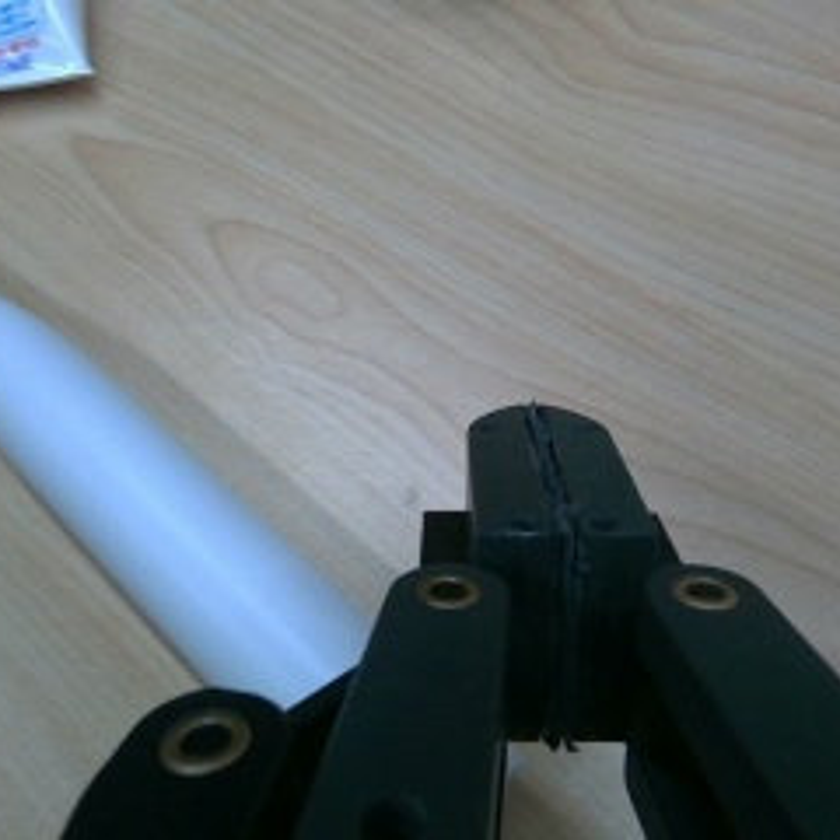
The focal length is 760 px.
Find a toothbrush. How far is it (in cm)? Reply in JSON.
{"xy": [82, 474], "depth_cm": 14.4}
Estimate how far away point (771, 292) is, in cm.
16.7
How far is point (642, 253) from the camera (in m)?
0.17
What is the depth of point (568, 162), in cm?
19.0
